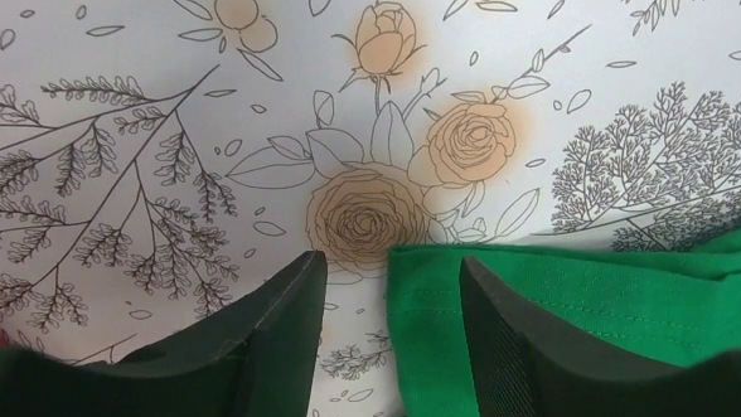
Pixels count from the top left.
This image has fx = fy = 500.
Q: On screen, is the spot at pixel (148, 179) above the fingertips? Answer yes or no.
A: yes
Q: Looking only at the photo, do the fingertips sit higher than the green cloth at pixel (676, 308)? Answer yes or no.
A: yes
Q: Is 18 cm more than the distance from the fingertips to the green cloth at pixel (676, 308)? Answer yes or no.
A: yes
